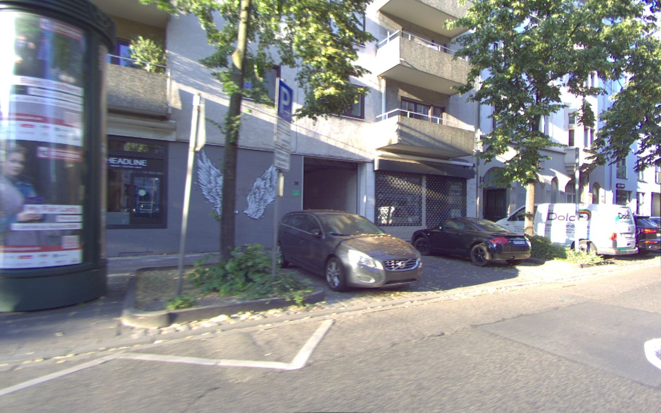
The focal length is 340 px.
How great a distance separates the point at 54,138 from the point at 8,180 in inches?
30.9

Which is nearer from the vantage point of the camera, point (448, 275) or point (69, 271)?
point (69, 271)

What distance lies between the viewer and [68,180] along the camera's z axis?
196 inches

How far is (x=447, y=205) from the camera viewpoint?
1689 cm

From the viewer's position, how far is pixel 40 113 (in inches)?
187

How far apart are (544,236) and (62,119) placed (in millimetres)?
12921

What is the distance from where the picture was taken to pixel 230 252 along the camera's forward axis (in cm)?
616

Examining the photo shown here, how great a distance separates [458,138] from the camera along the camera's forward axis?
15.1m

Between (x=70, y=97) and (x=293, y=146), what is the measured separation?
8.02m

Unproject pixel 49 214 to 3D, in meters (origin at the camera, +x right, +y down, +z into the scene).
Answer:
(-4.03, 0.08, 4.81)

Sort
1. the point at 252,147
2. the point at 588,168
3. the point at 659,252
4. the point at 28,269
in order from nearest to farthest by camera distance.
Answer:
the point at 28,269, the point at 252,147, the point at 659,252, the point at 588,168

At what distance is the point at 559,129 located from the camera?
22.4 m

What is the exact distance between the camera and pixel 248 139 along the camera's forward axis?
11803mm

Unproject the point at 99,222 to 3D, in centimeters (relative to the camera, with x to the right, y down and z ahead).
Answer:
(-379, 22, 550)

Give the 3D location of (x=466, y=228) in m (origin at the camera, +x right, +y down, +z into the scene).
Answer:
(4.05, 0.58, 10.29)

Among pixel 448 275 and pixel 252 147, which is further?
pixel 252 147

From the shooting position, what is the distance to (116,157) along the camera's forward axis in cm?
977

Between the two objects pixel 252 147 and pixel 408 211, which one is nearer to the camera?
pixel 252 147

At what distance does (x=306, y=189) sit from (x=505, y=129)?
1099 centimetres

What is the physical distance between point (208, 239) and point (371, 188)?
22.6 feet

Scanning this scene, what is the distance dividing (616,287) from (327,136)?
9.83m

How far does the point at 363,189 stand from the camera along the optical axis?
565 inches

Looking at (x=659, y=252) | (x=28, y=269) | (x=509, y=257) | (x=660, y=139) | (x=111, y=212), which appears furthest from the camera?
(x=660, y=139)
